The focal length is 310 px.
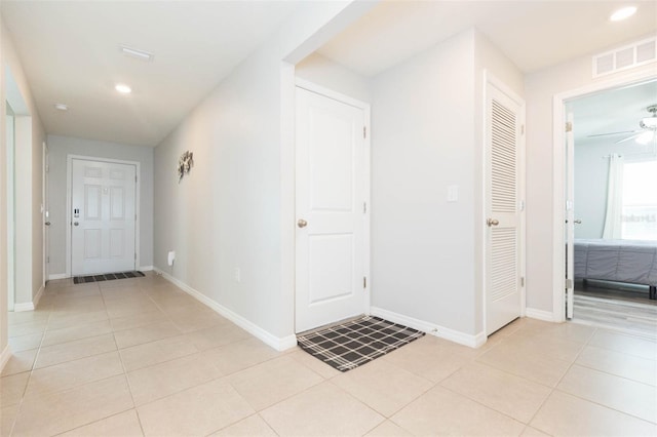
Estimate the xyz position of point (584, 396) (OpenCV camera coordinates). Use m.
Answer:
(1.29, 0.89, 1.56)

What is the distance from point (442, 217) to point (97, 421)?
2306 mm

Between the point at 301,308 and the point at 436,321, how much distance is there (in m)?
1.05

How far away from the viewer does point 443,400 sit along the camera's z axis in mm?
1537

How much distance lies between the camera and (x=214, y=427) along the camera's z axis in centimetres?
135

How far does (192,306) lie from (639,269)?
4.99 m

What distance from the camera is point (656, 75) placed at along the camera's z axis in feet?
7.38

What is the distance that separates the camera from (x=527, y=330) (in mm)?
2473

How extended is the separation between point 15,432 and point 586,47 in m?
4.16

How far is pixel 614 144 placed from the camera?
210 inches

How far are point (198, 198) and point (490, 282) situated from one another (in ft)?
9.99

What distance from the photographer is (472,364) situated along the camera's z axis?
6.27 feet

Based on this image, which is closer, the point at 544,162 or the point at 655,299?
the point at 544,162

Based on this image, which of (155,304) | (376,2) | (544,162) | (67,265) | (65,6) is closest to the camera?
(376,2)

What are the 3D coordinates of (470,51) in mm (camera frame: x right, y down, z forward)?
(996, -1169, 2180)

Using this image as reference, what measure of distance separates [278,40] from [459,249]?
6.45ft

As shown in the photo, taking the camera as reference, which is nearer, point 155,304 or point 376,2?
point 376,2

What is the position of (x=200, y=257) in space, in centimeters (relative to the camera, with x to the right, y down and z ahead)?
(-143, 44, 348)

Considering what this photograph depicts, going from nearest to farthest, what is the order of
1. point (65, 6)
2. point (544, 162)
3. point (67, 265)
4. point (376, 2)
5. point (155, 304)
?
point (376, 2) → point (65, 6) → point (544, 162) → point (155, 304) → point (67, 265)

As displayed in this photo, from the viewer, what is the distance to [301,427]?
135 centimetres

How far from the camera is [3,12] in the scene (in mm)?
1951

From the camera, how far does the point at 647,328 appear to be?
2500 millimetres

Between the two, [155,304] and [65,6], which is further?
[155,304]
